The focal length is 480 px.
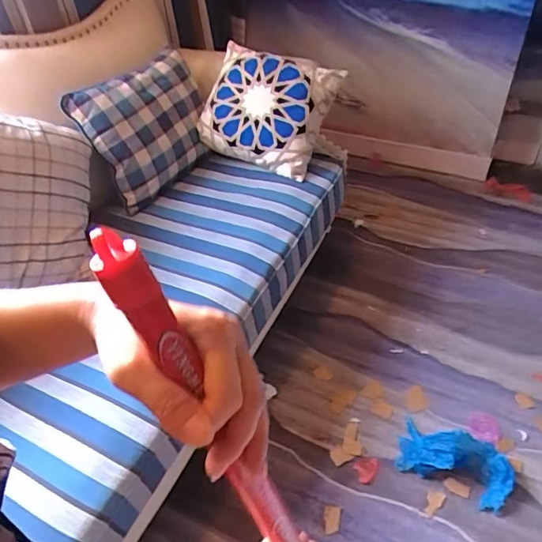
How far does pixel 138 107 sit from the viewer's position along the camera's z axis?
140.2 centimetres

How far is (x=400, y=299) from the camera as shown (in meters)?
1.688

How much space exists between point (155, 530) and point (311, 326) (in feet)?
2.485

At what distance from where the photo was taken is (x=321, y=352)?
1.550 metres

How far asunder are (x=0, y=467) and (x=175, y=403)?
21.1 centimetres

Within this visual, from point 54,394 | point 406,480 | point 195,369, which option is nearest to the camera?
point 195,369

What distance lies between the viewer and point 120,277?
8.81 inches

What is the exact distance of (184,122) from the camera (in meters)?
1.535

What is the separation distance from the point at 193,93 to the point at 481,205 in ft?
4.268

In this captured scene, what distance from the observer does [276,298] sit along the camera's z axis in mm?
1337

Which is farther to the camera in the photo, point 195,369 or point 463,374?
point 463,374

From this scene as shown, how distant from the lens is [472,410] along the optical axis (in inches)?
52.90

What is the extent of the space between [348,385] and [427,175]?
1234mm

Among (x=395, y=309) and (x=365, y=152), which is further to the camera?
(x=365, y=152)

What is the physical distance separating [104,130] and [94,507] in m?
0.964

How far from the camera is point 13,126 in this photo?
111.0cm

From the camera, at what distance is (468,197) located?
209.0cm

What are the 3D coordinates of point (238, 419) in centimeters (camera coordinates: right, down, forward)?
(-1.9, 8.4, 26.9)

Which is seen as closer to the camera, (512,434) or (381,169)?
(512,434)

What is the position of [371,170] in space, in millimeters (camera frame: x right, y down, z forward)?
(475, -475, 2242)

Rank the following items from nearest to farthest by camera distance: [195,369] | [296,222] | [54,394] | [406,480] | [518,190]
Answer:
[195,369] < [54,394] < [406,480] < [296,222] < [518,190]

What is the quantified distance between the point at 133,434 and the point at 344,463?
60.9 centimetres

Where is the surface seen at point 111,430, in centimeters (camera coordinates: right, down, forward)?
(-32.1, 32.0, 95.4)
